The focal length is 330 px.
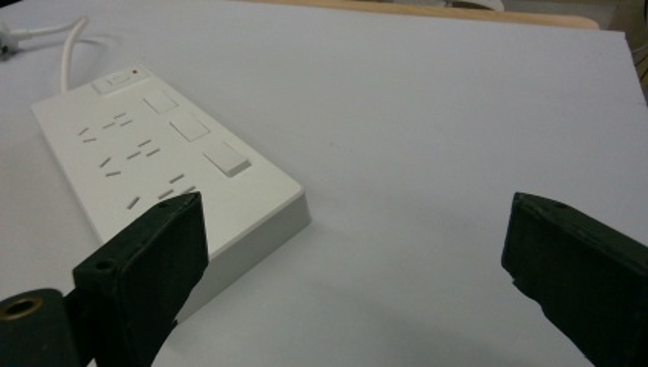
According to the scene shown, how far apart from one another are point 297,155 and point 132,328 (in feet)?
0.531

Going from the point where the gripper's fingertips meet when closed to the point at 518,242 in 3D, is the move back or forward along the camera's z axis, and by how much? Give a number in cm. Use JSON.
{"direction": "back", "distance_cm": 2.7}

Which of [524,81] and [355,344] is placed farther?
[524,81]

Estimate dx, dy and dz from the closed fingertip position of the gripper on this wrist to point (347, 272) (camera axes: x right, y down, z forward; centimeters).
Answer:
(0.2, 3.5, 4.1)

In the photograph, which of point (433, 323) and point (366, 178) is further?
point (366, 178)

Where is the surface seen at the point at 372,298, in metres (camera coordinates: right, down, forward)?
(0.021, 0.050, 0.144)

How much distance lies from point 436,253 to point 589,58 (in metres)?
0.242

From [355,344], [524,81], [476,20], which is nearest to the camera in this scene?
[355,344]

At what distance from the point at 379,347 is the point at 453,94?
194 millimetres

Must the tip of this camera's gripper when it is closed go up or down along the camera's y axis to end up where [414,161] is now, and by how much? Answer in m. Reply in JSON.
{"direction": "up", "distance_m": 0.020}

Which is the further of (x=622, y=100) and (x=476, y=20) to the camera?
(x=476, y=20)

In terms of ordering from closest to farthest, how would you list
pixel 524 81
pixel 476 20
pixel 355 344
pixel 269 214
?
pixel 355 344 → pixel 269 214 → pixel 524 81 → pixel 476 20

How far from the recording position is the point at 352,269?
0.155 m

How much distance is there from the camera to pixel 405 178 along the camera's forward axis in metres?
0.193

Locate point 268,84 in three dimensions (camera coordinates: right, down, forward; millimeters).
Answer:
(-47, -83, 282)

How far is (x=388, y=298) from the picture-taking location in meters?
0.144

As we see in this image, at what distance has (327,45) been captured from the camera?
0.328 meters

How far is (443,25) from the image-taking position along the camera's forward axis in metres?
0.341

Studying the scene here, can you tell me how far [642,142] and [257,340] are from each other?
24.3cm

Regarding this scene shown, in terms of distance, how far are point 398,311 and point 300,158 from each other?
0.111 m

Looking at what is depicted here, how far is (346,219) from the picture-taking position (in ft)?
0.575

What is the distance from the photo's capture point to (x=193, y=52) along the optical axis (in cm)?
34.2

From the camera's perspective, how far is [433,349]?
0.421 feet

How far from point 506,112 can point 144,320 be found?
0.243 meters

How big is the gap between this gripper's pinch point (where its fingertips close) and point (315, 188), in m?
0.082

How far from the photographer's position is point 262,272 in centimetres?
15.7

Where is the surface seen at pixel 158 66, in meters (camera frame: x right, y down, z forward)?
(-0.162, -0.115, 0.325)
